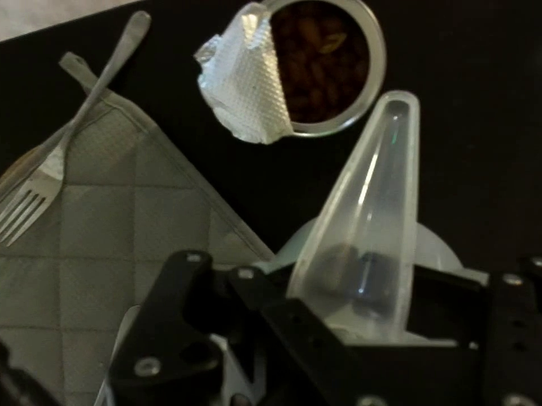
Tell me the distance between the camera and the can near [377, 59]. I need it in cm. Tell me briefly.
About 23.8 cm from the camera.
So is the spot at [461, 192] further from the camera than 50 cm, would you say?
No
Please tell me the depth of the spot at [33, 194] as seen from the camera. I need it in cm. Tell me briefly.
Approximately 28.0 cm.
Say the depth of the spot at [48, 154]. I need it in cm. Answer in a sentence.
The depth is 28.1 cm.
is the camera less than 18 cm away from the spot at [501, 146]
No
